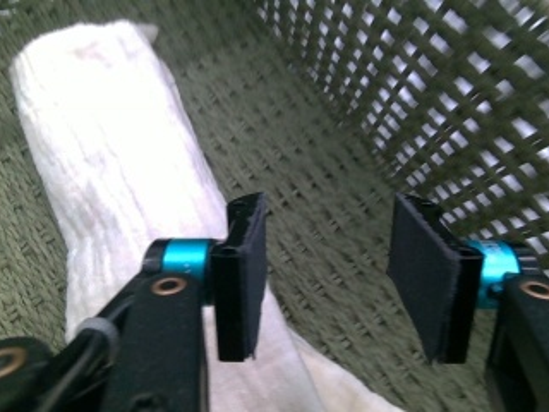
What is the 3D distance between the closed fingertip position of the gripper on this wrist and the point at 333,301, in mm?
74

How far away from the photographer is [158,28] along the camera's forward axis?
0.752 ft

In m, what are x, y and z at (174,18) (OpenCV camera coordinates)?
(-0.062, -0.117, 0.233)

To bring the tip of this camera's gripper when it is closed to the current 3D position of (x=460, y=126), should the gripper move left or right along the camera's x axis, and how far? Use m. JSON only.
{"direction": "right", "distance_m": 0.058}

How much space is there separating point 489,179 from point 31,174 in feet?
0.696

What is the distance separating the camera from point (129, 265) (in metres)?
0.157

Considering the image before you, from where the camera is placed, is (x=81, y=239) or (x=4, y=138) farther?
(x=4, y=138)

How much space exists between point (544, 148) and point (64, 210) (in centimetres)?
18.9

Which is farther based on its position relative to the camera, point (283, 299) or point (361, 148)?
point (361, 148)

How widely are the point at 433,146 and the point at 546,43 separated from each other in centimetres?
6.3

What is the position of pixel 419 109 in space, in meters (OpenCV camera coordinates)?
(0.062, -0.042, 0.156)

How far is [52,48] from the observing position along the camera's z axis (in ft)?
0.579

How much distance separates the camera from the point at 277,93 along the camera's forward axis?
21.7cm

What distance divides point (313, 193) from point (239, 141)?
49 millimetres

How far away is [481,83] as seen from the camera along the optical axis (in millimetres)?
125

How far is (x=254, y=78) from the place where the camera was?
0.220m

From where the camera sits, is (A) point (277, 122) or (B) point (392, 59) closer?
(B) point (392, 59)

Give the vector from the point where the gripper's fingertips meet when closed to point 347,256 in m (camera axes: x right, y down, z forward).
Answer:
(0.021, 0.018, 0.071)

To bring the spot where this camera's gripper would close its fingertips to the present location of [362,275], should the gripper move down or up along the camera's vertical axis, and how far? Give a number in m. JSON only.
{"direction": "down", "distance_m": 0.027}

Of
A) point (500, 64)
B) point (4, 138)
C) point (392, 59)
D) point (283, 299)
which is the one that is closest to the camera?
point (500, 64)

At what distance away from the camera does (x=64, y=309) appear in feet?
0.554

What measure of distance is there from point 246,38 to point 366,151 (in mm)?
103

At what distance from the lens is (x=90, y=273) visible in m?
0.166

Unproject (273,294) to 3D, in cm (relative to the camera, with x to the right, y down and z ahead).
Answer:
(0.0, 4.1, 17.5)

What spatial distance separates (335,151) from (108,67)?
0.120 meters

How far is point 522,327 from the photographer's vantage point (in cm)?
6.0

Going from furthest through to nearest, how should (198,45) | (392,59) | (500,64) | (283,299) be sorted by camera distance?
(198,45) > (283,299) > (392,59) > (500,64)
